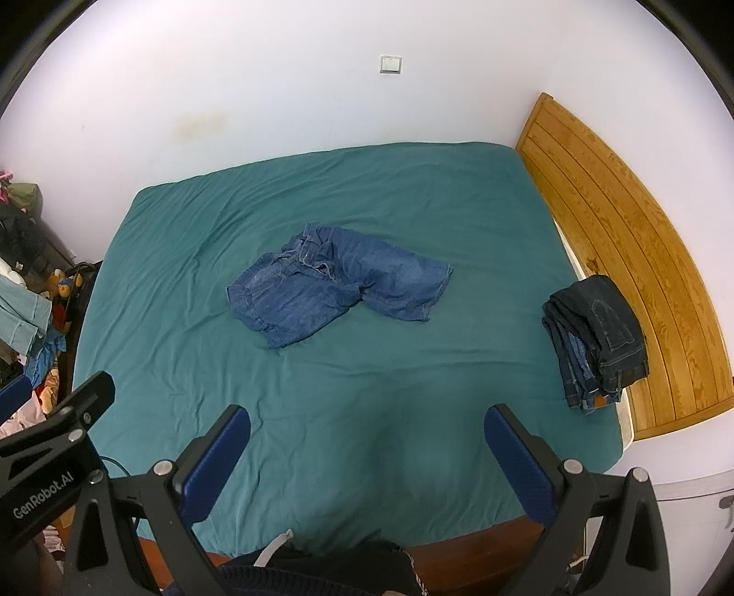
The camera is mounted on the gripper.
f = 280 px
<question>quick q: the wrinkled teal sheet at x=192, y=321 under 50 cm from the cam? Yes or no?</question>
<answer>No.</answer>
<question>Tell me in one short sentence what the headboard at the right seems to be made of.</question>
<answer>It seems to be made of wood.</answer>
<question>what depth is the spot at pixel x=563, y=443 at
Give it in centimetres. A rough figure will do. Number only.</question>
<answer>55</answer>
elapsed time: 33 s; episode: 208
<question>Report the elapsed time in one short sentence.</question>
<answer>The elapsed time is 33 seconds.</answer>
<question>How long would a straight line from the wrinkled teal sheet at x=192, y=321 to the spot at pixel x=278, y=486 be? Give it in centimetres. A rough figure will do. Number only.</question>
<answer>51</answer>
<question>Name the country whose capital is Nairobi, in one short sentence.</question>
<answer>Nairobi is the capital of Kenya.</answer>
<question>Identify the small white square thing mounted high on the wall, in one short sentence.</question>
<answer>It looks like a light switch.</answer>
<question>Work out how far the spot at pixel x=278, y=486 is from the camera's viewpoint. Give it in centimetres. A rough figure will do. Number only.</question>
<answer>53</answer>
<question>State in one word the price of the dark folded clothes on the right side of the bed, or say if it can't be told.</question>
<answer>Unknown</answer>
